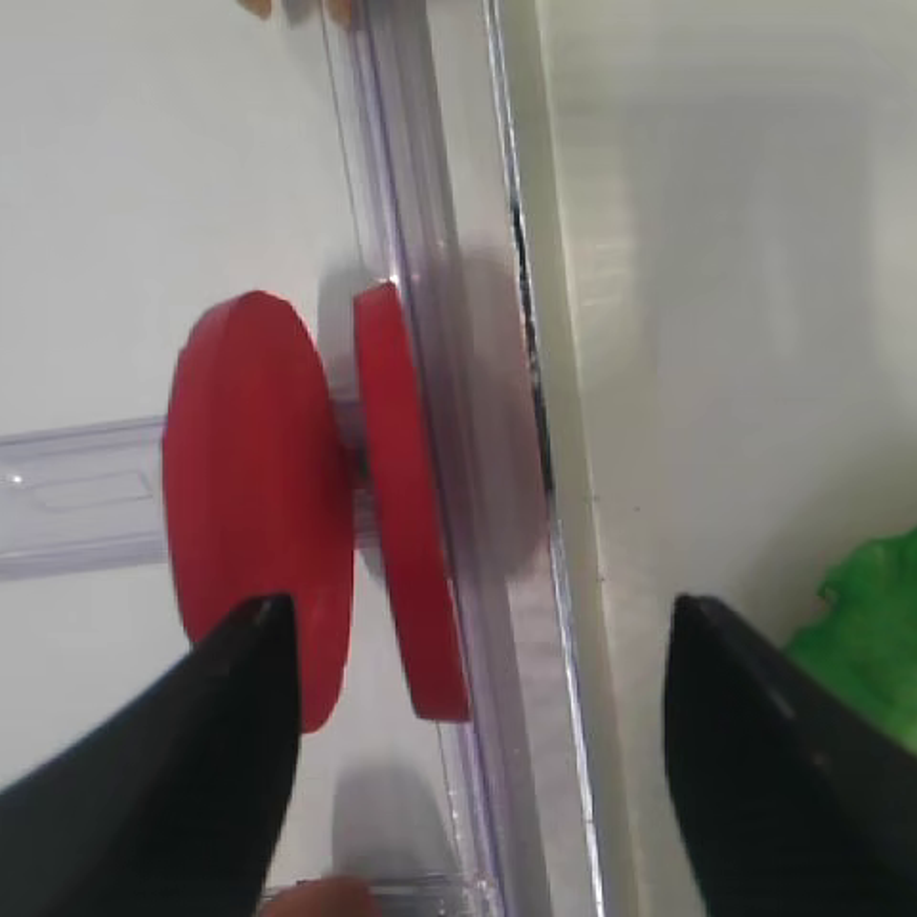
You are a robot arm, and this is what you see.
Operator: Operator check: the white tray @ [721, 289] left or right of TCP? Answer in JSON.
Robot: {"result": "right"}
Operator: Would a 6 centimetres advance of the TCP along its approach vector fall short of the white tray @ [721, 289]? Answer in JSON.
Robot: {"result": true}
